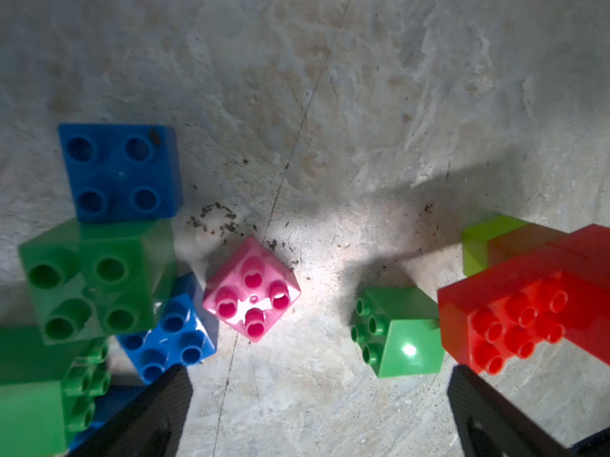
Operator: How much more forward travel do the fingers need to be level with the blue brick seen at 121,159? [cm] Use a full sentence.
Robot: The forward distance from the fingertips along the approach axis to the blue brick seen at 121,159 is 3.3 centimetres.
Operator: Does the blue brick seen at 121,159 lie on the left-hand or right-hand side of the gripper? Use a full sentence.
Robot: Relative to the end effector, the blue brick seen at 121,159 falls on the left.
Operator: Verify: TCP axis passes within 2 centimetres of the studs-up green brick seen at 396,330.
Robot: no
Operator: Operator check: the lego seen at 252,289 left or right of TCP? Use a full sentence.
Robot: Compared with the jaws, the lego seen at 252,289 is off to the left.
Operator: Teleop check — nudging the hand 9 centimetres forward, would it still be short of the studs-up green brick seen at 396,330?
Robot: no
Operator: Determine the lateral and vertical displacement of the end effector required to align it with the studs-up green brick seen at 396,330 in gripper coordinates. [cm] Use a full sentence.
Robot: It's 3.8 centimetres to the right and 2.1 centimetres down in the gripper's frame.
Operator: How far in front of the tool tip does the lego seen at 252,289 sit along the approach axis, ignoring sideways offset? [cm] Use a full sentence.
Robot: Ignoring sideways offset, the lego seen at 252,289 is ahead of the fingertips along the tool axis by 3.1 centimetres.
